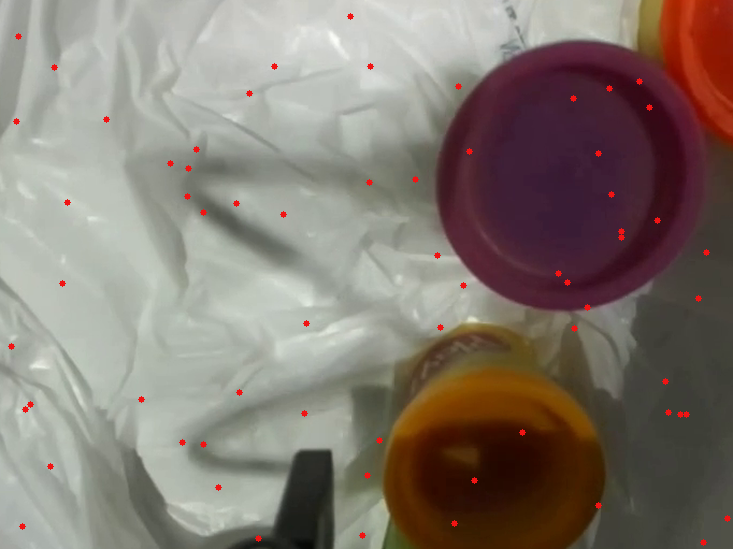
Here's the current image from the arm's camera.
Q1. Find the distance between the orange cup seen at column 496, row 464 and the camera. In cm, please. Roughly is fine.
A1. 18

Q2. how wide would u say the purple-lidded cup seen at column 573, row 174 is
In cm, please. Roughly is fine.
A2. 5

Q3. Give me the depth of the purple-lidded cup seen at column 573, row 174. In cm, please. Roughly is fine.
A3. 15

